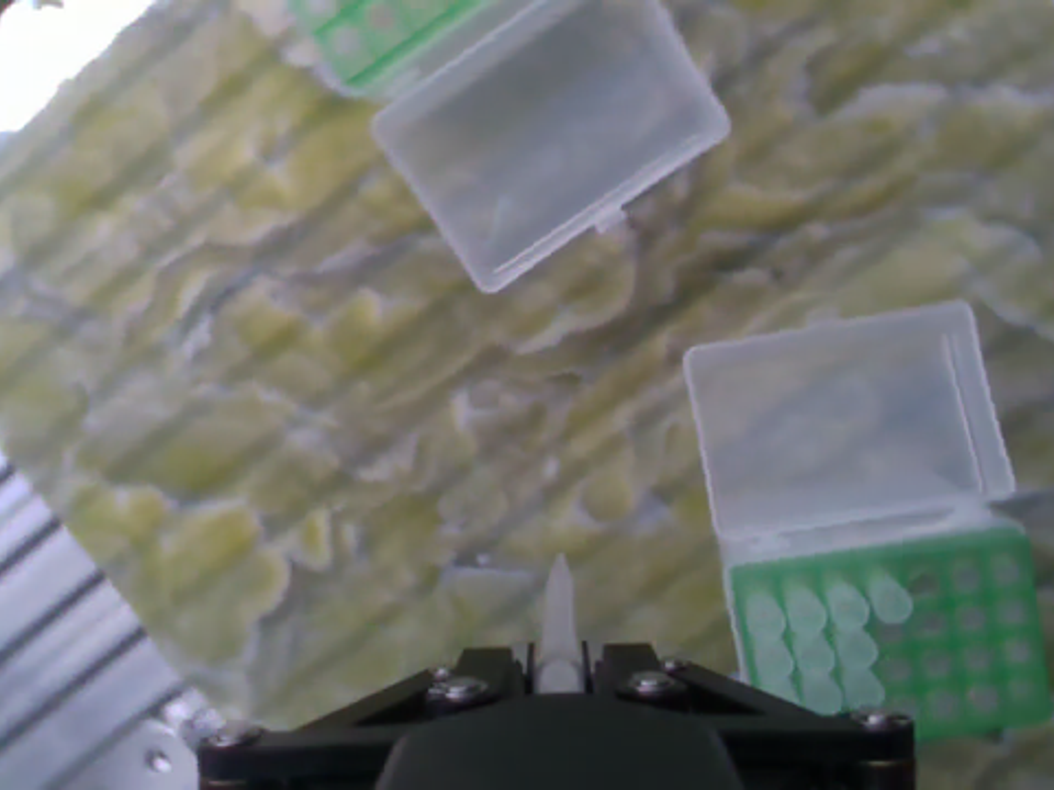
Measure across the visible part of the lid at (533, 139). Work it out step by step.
Actual size ~ 16.1 cm
Edge pixels: (428, 211), (680, 39)
Apparent size = sqrt((680 - 428)**2 + (211 - 39)**2) = 305 px
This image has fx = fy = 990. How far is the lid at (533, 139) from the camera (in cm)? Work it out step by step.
Distance = focal length * actual size / apparent size = 990 * 16.1 / 305 = 52.3 cm
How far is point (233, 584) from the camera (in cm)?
58.5
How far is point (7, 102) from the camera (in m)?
0.550
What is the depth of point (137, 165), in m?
0.551
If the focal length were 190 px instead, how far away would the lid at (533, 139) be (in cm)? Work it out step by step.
Distance = focal length * actual size / apparent size = 190 * 16.1 / 305 = 10.0 cm
